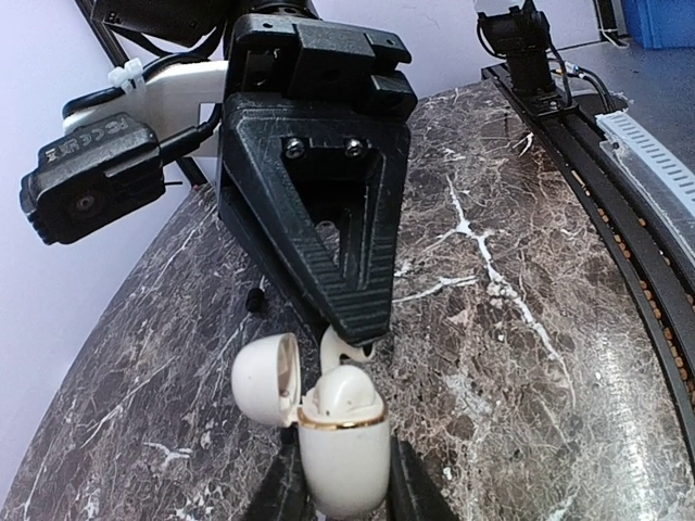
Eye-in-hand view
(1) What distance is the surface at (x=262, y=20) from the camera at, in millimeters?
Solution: Its depth is about 102 mm.
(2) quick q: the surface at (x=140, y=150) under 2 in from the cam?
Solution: No.
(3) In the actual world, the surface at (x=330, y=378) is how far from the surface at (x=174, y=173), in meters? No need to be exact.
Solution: Somewhere around 0.90 m.
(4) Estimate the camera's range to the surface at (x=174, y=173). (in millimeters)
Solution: Maybe 848 mm.
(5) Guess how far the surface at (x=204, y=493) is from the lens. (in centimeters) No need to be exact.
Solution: Depth: 23 cm.
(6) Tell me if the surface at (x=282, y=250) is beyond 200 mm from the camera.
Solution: No.
